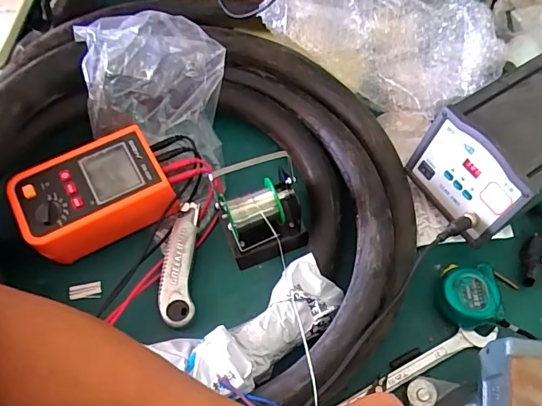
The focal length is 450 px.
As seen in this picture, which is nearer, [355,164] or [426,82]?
[355,164]

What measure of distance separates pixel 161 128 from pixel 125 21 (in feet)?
0.423

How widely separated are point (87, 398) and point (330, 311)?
0.824 feet

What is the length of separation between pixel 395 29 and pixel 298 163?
0.742 ft

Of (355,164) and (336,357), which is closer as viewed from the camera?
(336,357)

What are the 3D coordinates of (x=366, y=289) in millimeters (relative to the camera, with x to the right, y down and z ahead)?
(93, 84, 422)

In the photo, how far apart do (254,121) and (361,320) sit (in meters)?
0.307

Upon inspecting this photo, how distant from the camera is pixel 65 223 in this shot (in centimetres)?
49.8

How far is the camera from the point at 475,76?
21.71 inches

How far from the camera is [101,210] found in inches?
19.64

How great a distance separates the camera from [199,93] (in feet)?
1.911

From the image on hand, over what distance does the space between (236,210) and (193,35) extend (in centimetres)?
23.4

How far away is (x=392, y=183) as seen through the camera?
52.4 cm

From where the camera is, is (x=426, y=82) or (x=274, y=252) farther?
(x=426, y=82)

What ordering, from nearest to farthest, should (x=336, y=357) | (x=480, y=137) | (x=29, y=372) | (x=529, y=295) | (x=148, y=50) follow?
(x=29, y=372) < (x=336, y=357) < (x=480, y=137) < (x=529, y=295) < (x=148, y=50)

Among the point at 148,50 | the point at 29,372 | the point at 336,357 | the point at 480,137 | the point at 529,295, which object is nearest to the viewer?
the point at 29,372

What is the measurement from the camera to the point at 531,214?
1.757 feet

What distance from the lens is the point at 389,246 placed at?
45.6cm

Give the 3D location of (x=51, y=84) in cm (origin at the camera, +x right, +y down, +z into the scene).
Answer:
(-25.3, -13.7, 56.3)

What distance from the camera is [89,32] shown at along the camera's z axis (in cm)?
52.4

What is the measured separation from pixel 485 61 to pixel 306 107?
228 millimetres

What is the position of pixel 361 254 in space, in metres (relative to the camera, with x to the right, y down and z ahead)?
(0.094, 0.054, 0.453)

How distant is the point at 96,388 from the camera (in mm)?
257
